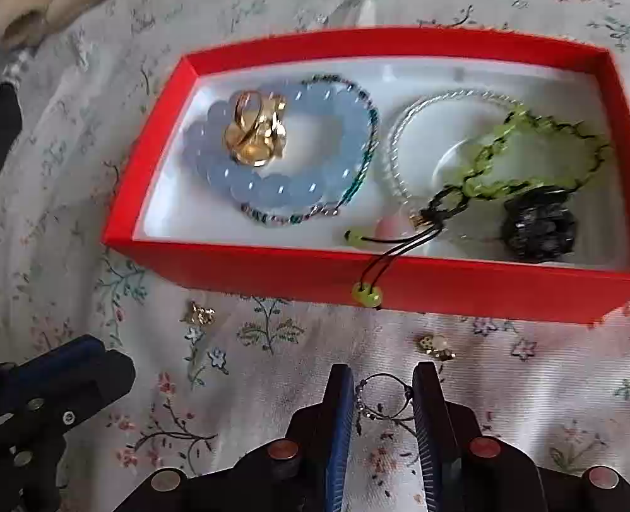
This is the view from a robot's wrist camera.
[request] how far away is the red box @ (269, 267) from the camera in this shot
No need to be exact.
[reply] Maybe 12 cm.
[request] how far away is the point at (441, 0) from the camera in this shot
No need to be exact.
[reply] Maybe 19 cm.
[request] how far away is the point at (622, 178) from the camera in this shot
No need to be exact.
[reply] Maybe 9 cm.
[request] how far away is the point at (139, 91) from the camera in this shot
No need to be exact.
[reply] Maybe 24 cm.
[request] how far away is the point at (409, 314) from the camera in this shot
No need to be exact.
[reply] Maybe 14 cm.
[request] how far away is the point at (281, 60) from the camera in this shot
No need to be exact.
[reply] Maybe 15 cm.
